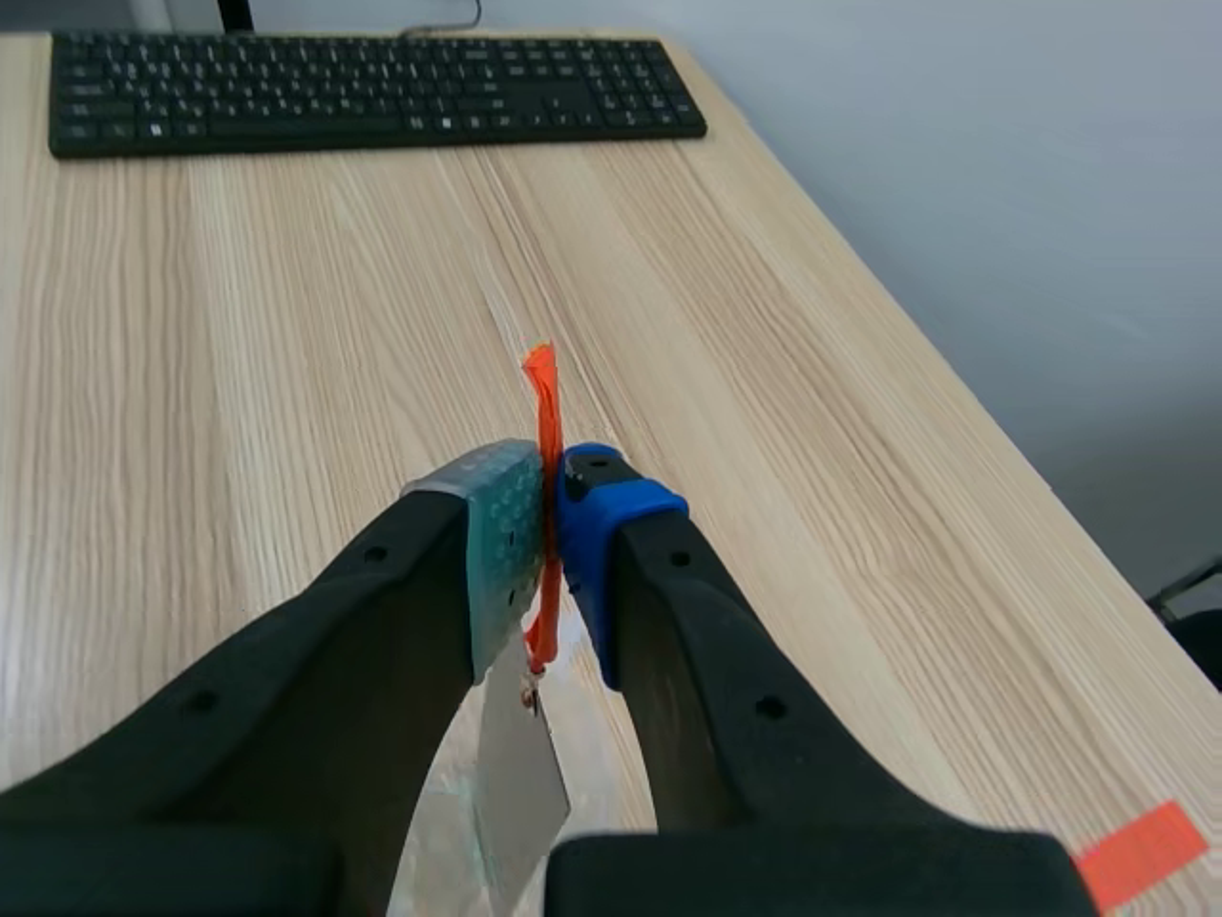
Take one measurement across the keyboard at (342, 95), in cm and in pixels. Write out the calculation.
Actual span ~ 41.7 cm
Opposite edges: (50, 95), (690, 95)
Span in the image = 690 - 50 = 640 px
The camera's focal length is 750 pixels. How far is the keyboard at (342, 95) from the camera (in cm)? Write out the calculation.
Distance from the camera = focal length * actual span / span in the image = 750 * 41.7 / 640 = 48.9 cm
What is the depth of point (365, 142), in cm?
47.8
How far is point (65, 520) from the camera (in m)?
0.301
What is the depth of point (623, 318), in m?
0.432
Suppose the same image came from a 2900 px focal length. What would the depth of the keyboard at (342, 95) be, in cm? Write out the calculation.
Distance from the camera = focal length * actual span / span in the image = 2900 * 41.7 / 640 = 189.0 cm
